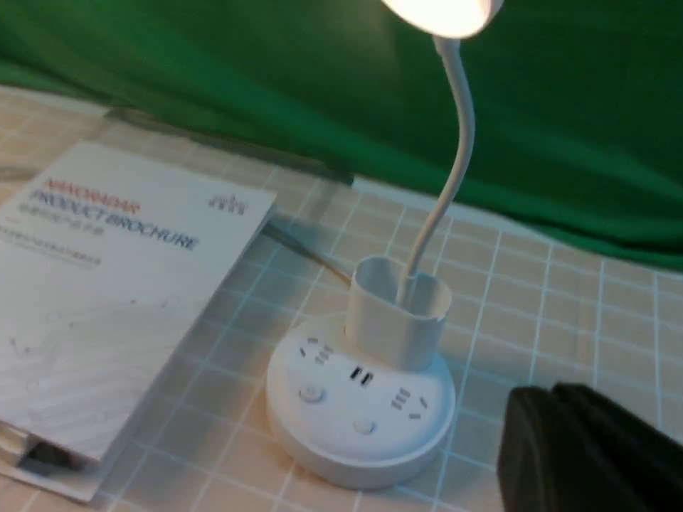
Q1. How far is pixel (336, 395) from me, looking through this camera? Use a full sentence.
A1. The depth of pixel (336, 395) is 43.9 cm.

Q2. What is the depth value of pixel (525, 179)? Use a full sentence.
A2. The depth at pixel (525, 179) is 63.0 cm.

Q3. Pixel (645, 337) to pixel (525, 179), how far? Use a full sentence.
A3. Pixel (645, 337) and pixel (525, 179) sit about 17.7 cm from each other.

